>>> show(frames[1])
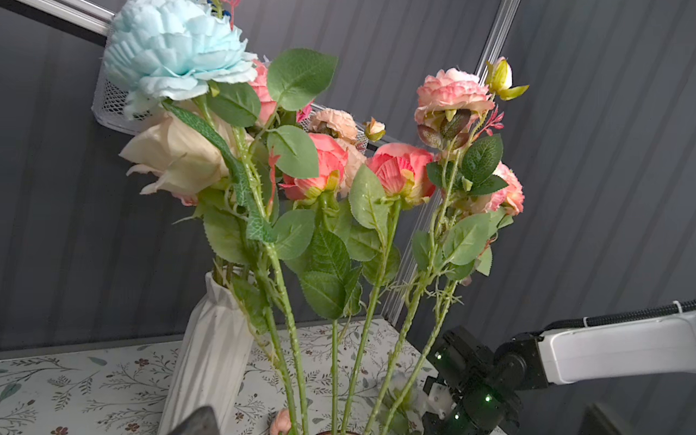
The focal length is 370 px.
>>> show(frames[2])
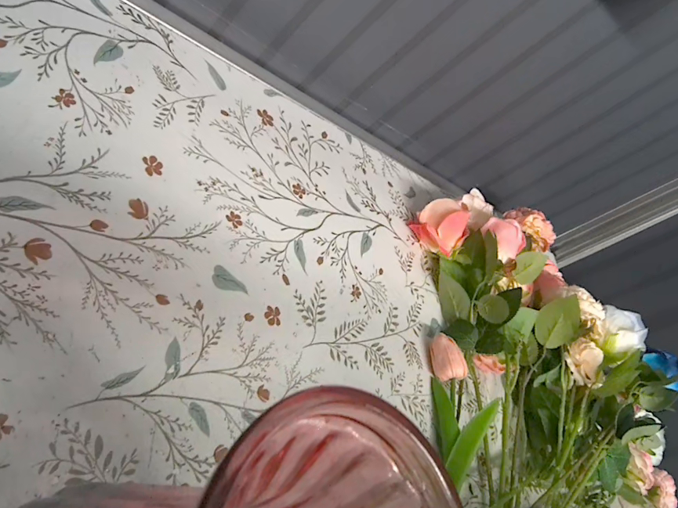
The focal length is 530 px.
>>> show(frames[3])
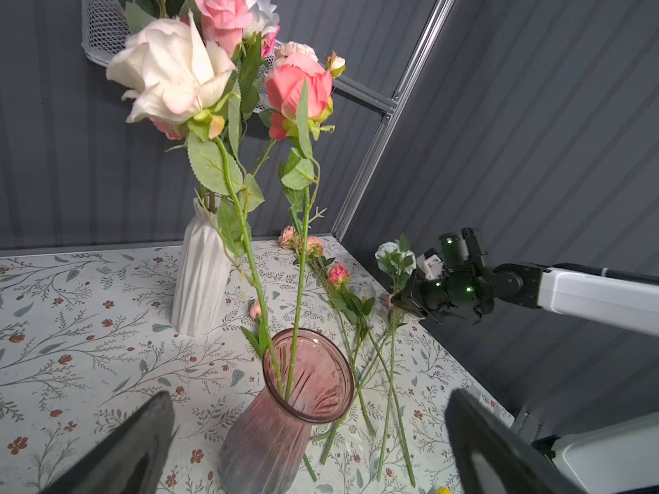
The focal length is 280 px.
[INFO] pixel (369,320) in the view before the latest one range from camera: 0.508 m
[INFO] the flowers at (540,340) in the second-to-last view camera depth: 0.611 m
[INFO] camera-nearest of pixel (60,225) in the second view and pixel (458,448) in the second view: pixel (60,225) in the second view
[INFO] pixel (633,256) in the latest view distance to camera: 0.584 m
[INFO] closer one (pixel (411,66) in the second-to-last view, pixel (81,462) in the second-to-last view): pixel (81,462) in the second-to-last view
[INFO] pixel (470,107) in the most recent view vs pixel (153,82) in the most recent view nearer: pixel (153,82) in the most recent view
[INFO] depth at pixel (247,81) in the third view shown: 0.333 m
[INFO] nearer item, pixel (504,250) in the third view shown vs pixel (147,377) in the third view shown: pixel (147,377) in the third view shown
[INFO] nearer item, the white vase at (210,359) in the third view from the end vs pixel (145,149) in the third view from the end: pixel (145,149) in the third view from the end
